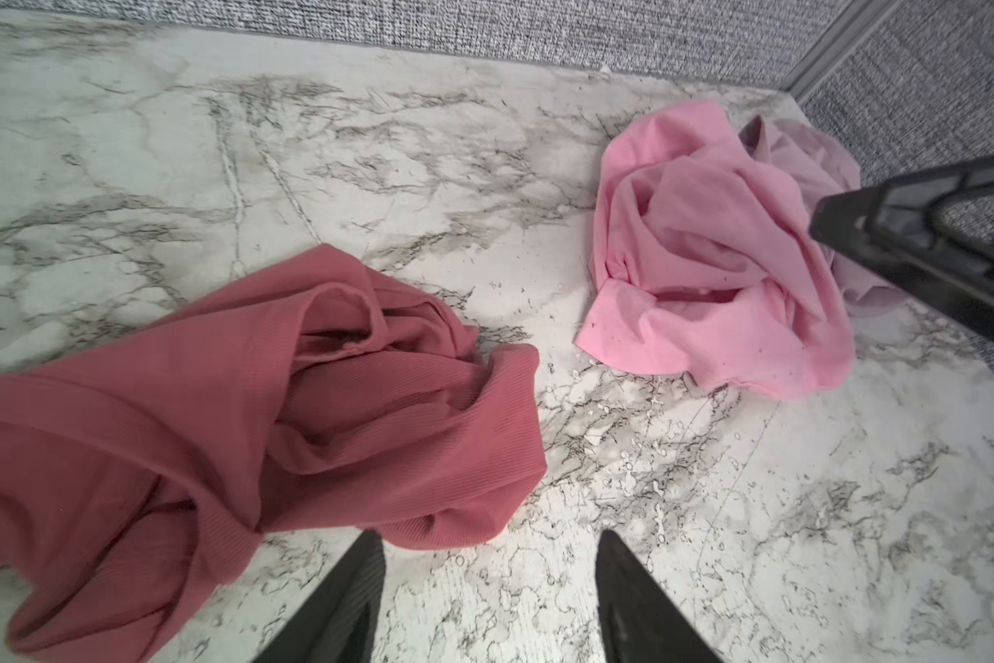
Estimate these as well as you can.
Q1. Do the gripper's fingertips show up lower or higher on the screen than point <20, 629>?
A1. Higher.

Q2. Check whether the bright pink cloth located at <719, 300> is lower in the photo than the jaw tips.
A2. No.

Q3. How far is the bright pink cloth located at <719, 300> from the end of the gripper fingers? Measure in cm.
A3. 26.4 cm.

